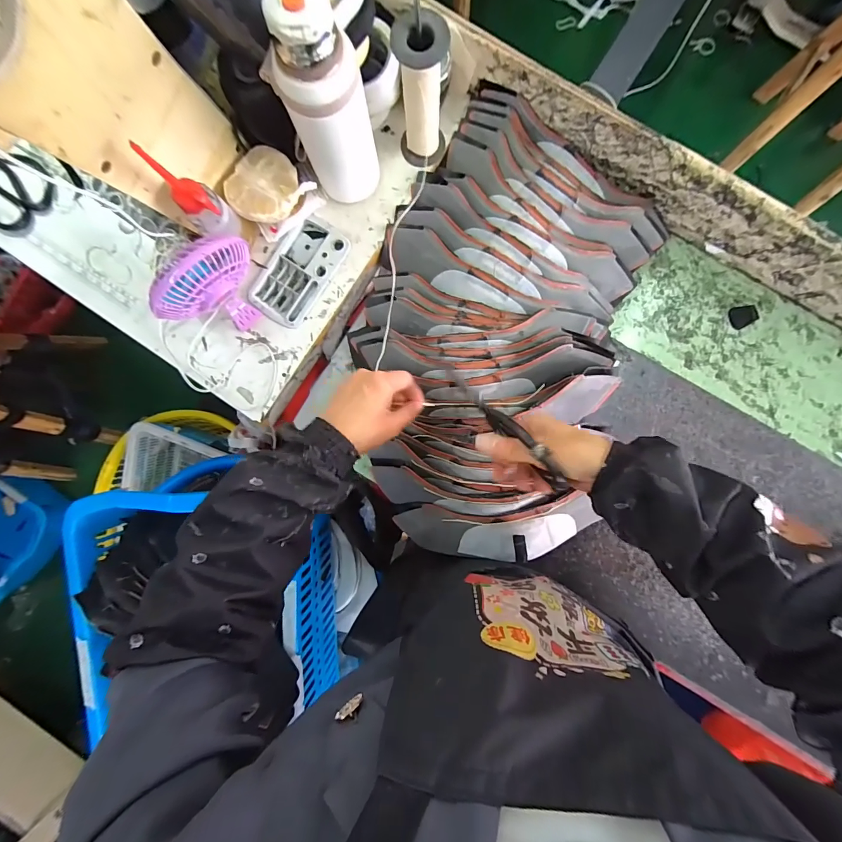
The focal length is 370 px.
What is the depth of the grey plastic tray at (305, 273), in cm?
51.7
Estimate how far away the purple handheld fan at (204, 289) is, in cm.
44.9
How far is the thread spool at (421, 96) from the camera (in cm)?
44.0
